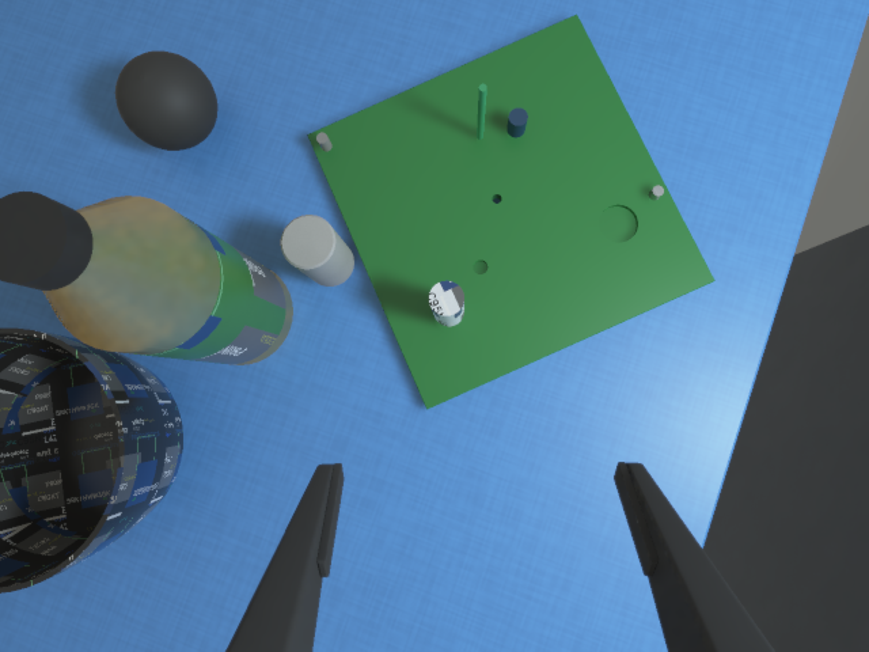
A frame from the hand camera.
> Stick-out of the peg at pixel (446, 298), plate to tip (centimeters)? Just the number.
5
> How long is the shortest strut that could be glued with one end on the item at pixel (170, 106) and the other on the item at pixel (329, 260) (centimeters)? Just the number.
9
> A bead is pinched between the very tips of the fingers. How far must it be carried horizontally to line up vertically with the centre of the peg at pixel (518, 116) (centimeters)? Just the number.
18
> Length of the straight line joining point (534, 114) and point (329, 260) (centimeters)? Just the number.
16
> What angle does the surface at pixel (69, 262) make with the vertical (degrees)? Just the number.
0
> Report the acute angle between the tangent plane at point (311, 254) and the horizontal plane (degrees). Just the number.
0
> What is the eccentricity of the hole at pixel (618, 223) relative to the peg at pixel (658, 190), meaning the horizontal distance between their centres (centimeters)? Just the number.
3
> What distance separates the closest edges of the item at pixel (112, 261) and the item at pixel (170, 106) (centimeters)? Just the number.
7
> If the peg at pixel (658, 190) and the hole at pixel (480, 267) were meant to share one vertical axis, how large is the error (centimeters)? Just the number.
11
